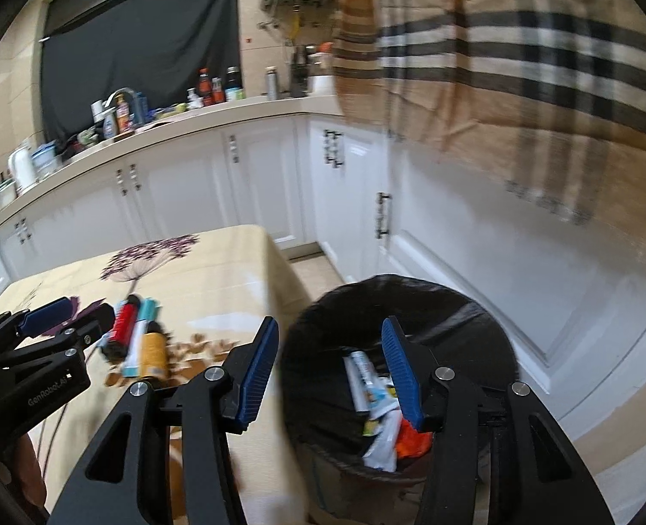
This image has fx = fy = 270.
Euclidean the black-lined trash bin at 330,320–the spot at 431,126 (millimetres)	298
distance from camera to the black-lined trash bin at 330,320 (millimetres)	351
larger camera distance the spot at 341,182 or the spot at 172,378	spot at 341,182
